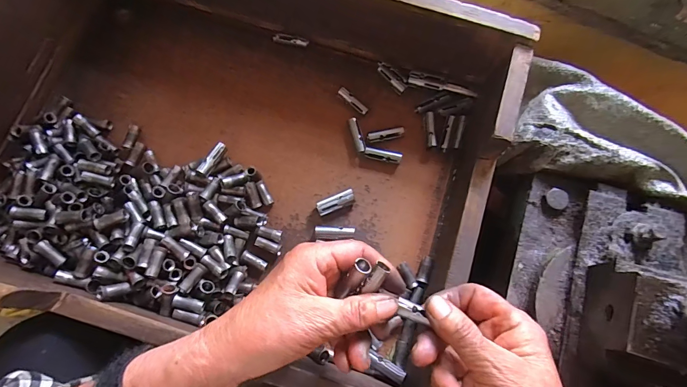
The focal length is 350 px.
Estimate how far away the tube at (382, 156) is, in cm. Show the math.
Opposite edges: (363, 151), (401, 159)
Physical size: about 3.9 cm
Size in pixels = sqrt((401 - 363)^2 + (159 - 151)^2) = 39 px
Depth = focal length * physical size / size in pixels = 350 * 3.9 / 39 = 35.0 cm
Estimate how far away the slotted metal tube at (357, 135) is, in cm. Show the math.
Opposite edges: (351, 118), (362, 152)
Physical size: about 3.6 cm
Size in pixels = sqrt((362 - 351)^2 + (152 - 118)^2) = 36 px
Depth = focal length * physical size / size in pixels = 350 * 3.6 / 36 = 35.0 cm
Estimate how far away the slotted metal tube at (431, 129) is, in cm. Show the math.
Opposite edges: (428, 111), (432, 147)
Physical size: about 3.6 cm
Size in pixels = sqrt((432 - 428)^2 + (147 - 111)^2) = 36 px
Depth = focal length * physical size / size in pixels = 350 * 3.6 / 36 = 35.0 cm
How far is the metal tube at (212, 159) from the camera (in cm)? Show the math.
Opposite edges: (224, 143), (200, 174)
Physical size: about 3.7 cm
Size in pixels = sqrt((224 - 200)^2 + (174 - 143)^2) = 39 px
Depth = focal length * physical size / size in pixels = 350 * 3.7 / 39 = 33.2 cm
